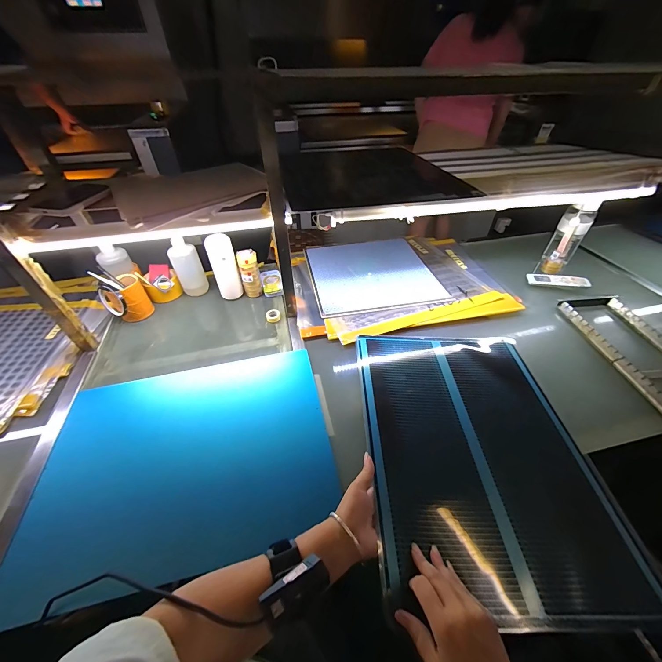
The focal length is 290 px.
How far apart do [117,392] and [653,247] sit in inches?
71.12

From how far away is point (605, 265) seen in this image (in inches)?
40.13

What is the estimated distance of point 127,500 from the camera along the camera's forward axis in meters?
0.52

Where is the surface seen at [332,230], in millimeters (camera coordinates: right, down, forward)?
(11, -570, 1666)

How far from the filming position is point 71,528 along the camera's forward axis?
1.537ft

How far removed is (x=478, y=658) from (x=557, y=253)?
98.3 cm

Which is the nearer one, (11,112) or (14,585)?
(14,585)

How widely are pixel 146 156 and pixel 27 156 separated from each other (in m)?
0.73

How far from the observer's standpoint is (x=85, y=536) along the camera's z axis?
47.1 cm

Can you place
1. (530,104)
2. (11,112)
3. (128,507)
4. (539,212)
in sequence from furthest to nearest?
(539,212)
(530,104)
(11,112)
(128,507)

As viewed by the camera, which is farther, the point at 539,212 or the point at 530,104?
the point at 539,212

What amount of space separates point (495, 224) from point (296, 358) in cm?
199.8

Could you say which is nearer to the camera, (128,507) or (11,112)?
(128,507)

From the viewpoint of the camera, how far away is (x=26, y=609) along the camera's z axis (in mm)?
396

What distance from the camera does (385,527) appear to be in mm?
419

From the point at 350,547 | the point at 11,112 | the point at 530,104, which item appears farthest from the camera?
the point at 530,104

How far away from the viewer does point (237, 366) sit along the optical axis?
2.164 ft

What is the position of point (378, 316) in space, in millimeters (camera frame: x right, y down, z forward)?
(125, -38, 774)

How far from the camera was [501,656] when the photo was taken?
0.28 metres

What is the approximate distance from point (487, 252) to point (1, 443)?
4.936 feet

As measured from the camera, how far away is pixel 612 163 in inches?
29.80

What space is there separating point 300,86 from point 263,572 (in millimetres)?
2194

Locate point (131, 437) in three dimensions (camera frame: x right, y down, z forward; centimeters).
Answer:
(-38.1, 20.3, 55.9)
